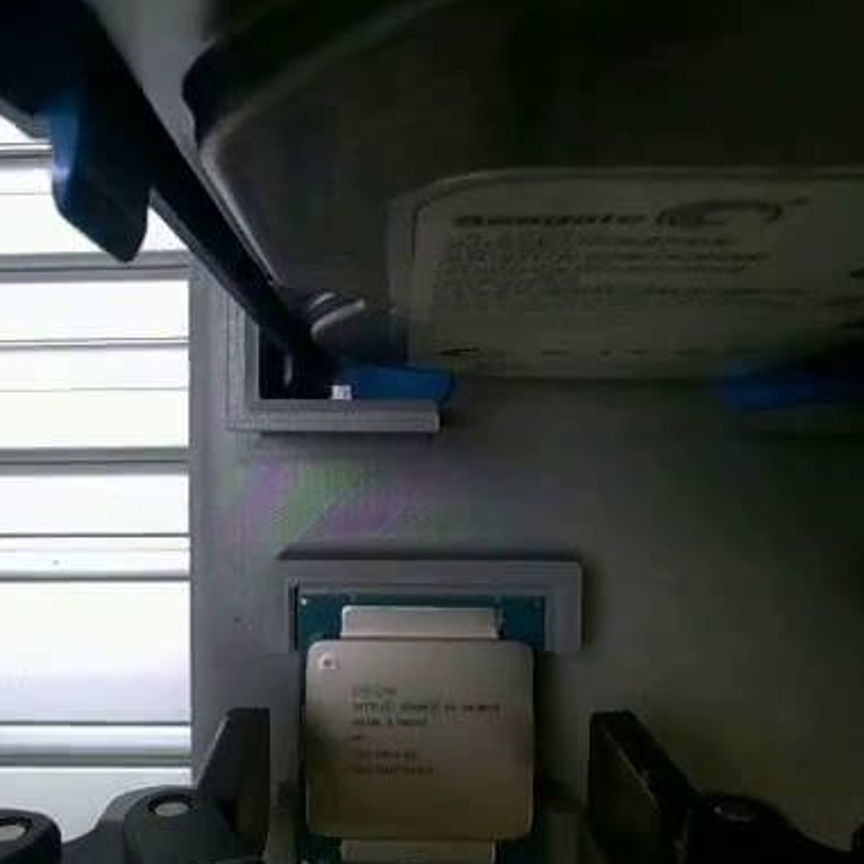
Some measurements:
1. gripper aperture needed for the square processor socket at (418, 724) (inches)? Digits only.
1.6
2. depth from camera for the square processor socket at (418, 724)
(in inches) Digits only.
6.4
